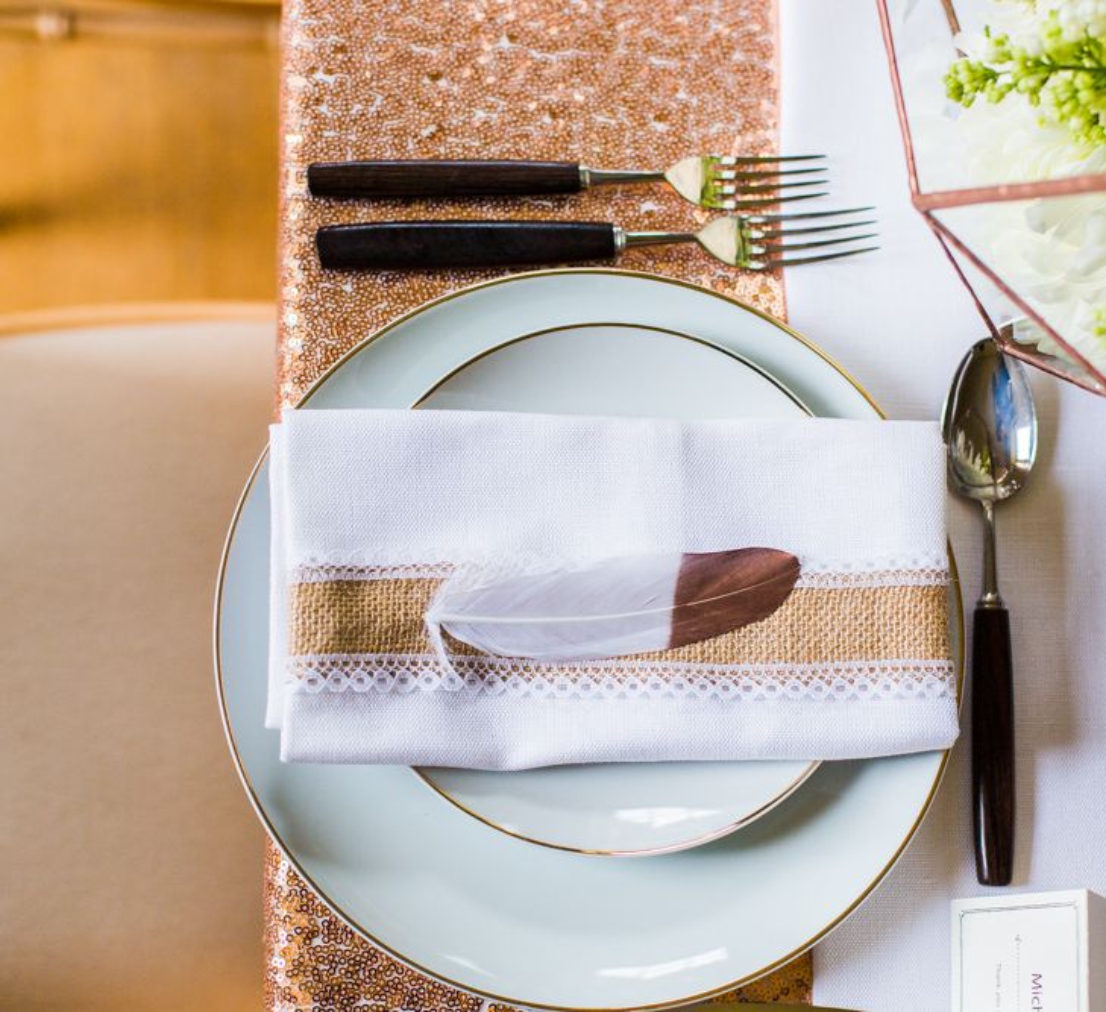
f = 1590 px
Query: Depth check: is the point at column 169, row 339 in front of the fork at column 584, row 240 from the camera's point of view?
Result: no
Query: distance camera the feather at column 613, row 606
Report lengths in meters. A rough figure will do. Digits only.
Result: 0.56
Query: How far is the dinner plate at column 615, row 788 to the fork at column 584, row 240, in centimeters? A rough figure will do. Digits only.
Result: 21
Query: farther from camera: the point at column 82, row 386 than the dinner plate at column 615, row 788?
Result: yes
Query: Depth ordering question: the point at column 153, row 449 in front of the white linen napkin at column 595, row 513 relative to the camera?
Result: no
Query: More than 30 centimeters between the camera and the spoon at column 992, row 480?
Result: yes
